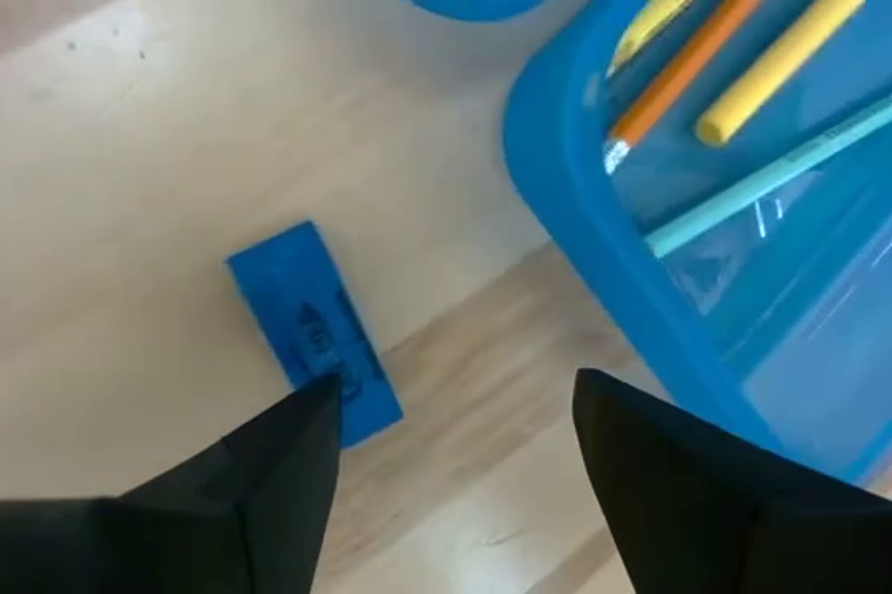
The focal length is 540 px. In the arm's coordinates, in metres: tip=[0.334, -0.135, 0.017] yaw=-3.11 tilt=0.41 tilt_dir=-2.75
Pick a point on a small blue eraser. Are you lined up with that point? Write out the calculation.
Small blue eraser: at (308, 337)
Spot straight below the gripper: (407, 356)
Error right in the image ≈ -0.026 m
Error up in the image ≈ 0.009 m
Image right, in the arm's axes = (cos(yaw), sin(yaw)) = (cos(-3.11), sin(-3.11)) = (-1.000, -0.032)
Image up, in the arm's axes = (-sin(yaw), cos(yaw)) = (0.032, -1.000)
Move = error right × image right + error up × image up = -0.026 × (-1.000, -0.032) + 0.009 × (0.032, -1.000) = (0.026, -0.008) m
Goal = tip + move = (0.334, -0.135) + (0.026, -0.008) = (0.360, -0.143) m
Distance to move = √(0.026² + (-0.008)²) = 0.027 m
Lined up (within 0.02 m)? 0.027 ≥ 0.02, so no
